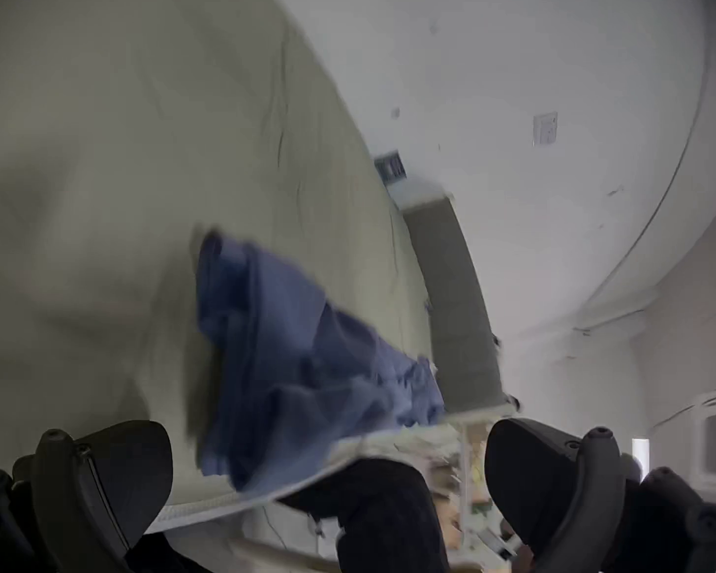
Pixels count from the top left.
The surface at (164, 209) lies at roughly 120 mm from the camera.
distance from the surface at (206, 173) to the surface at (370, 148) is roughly 1263 mm
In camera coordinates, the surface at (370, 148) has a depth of 1258 mm.
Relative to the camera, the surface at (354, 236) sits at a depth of 521 mm.
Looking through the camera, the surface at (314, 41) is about 759 mm away.
